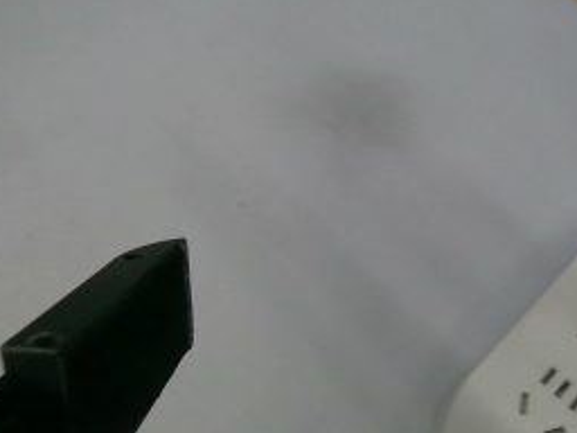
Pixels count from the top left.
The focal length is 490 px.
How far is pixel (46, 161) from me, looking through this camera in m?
0.29 m
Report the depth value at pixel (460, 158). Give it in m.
0.25 m
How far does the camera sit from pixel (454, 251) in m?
0.23 m
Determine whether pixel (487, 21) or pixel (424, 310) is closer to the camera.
Pixel (424, 310)
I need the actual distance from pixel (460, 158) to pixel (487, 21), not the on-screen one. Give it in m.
0.11 m
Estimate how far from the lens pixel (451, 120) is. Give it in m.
0.26 m
